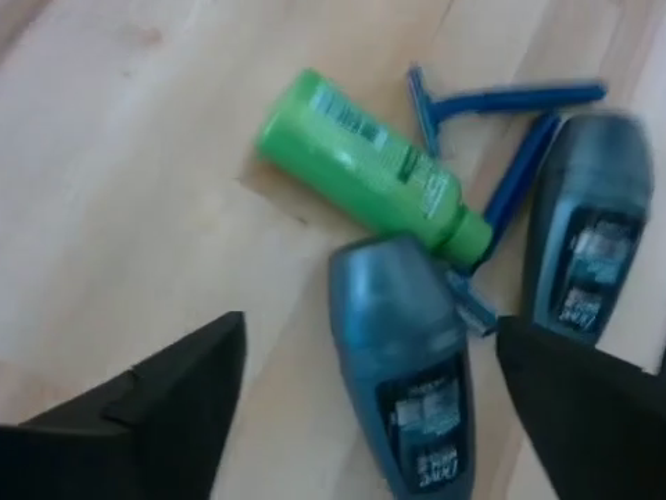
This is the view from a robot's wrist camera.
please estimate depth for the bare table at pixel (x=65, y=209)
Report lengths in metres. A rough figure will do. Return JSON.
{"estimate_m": 0.15}

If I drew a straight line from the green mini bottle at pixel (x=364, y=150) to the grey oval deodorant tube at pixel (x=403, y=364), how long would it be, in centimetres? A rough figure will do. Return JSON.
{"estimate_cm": 8}

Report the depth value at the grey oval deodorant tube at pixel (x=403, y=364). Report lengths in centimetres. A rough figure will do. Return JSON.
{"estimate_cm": 15}

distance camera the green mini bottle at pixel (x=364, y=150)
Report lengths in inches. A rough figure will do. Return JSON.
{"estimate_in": 6}

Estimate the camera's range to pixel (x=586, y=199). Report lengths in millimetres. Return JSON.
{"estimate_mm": 180}

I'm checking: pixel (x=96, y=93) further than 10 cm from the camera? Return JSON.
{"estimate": true}

